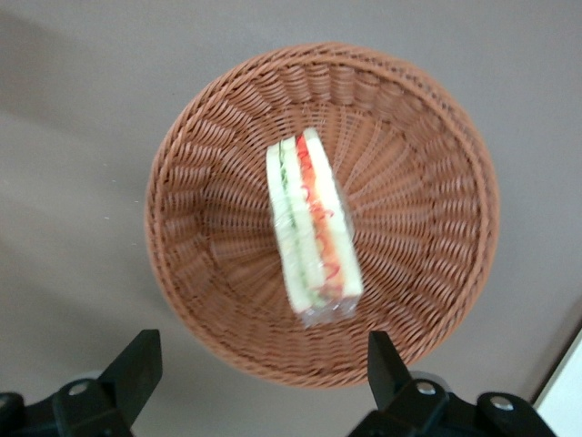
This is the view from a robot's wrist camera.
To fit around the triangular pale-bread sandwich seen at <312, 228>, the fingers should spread 5.2 cm.
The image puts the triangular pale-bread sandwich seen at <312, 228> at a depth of 24.2 cm.
